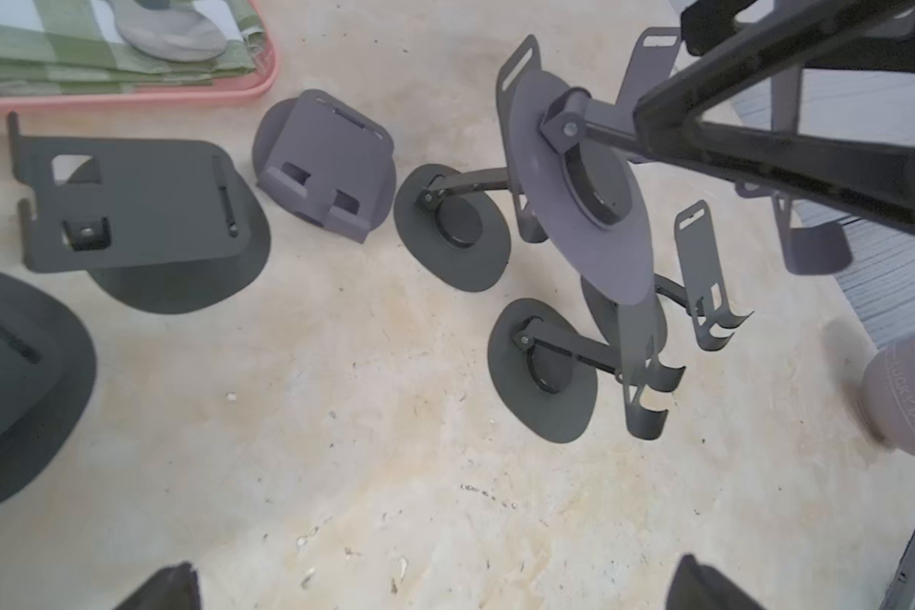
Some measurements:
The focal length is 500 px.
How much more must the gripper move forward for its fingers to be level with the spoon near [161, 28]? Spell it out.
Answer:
twenty-one centimetres
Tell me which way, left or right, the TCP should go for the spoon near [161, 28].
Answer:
left
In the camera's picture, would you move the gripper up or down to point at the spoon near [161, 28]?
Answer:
up
